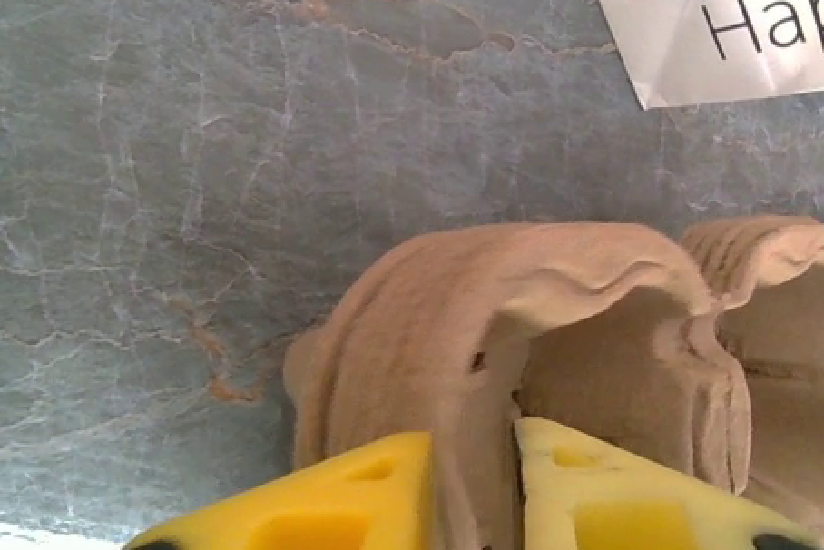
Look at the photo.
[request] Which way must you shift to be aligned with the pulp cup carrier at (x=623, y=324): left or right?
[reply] right
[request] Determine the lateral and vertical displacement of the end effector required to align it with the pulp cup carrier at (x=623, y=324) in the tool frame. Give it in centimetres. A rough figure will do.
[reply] 4 cm to the right; 3 cm down
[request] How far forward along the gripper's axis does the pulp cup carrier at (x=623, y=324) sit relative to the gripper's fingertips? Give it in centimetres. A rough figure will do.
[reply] about 8 cm
